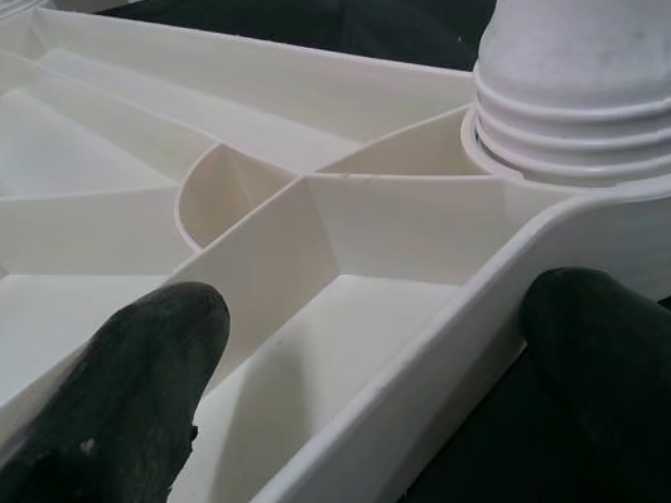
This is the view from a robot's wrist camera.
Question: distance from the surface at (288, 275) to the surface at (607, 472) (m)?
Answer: 0.084

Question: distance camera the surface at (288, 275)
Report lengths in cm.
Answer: 13.3

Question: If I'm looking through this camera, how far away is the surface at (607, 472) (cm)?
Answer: 7.2

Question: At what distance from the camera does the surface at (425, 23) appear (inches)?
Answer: 9.8

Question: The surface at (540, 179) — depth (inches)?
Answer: 3.8

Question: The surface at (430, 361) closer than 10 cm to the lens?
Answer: Yes

